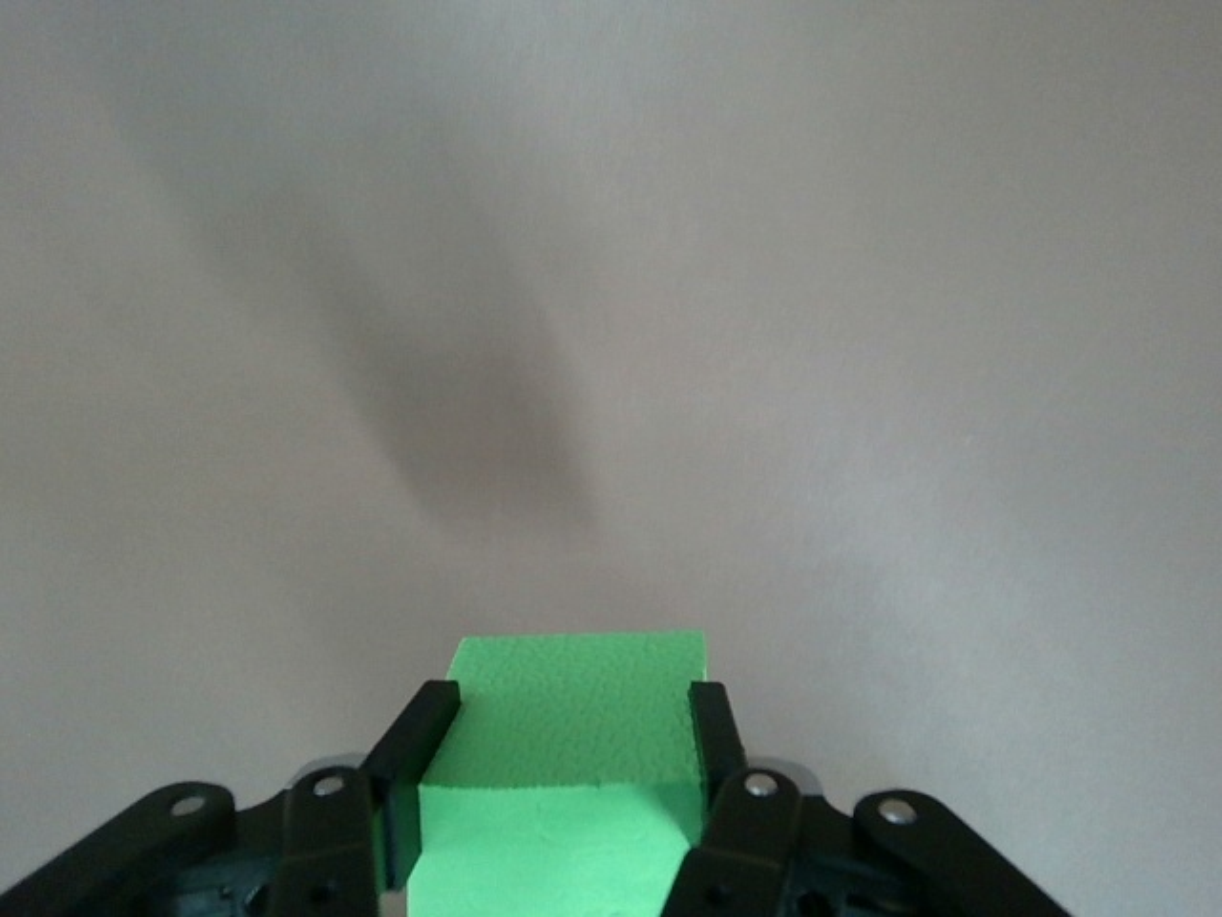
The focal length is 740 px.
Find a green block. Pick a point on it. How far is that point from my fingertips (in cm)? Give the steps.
Where the fingertips would meet: at (570, 746), depth ≈ 16.4 cm
Green block: at (562, 782), depth ≈ 12.6 cm
Ahead = object depth − fingertip depth = 12.6 − 16.4 = -3.8 cm
Right of the fingertips ≈ 0.1 cm
Down from the fingertips ≈ -0.8 cm
Straight-line distance = √(ahead² + right² + down²) = √((-3.8)² + 0.1² + (-0.8)²) = 3.9 cm
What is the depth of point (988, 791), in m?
0.335
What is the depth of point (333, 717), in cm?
34.2
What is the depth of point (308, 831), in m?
0.101
